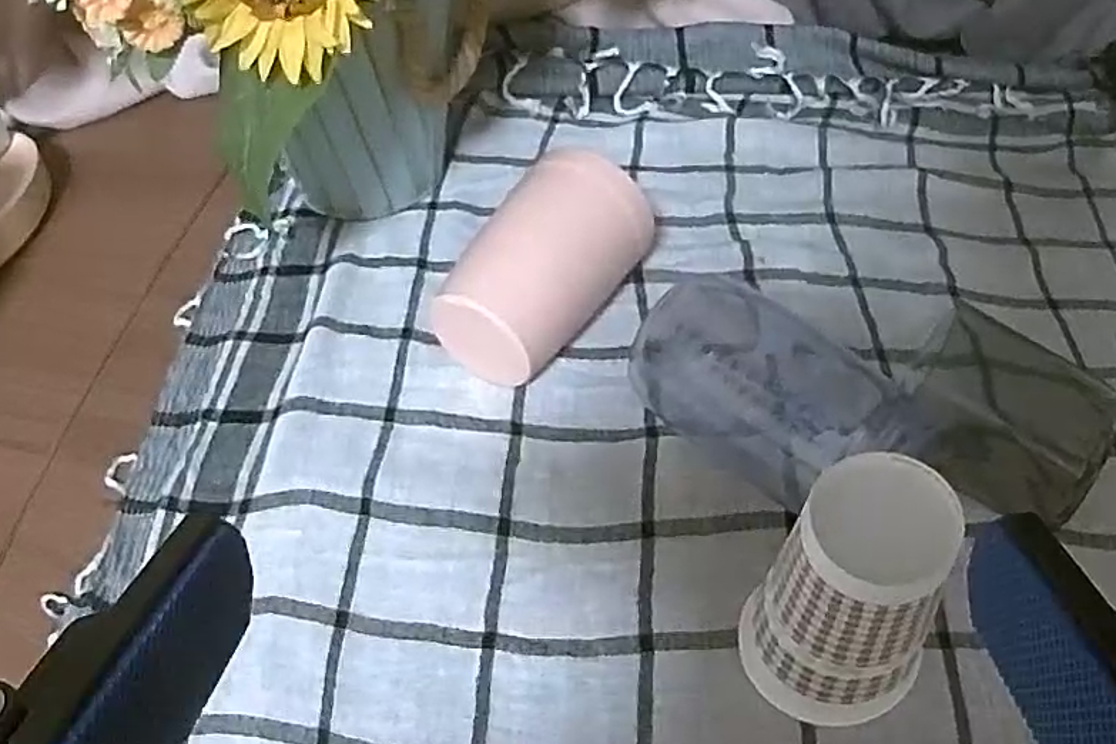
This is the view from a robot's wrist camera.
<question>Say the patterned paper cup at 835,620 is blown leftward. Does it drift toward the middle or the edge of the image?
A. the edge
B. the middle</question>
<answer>B</answer>
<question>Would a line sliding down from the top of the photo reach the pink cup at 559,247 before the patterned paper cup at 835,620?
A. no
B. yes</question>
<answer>B</answer>
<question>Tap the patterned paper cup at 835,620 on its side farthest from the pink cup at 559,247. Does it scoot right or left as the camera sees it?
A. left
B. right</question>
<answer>A</answer>
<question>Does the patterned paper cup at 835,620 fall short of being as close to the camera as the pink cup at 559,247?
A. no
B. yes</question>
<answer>A</answer>
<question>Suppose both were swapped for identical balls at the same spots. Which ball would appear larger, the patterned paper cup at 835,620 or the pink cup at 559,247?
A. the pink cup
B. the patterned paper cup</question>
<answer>B</answer>
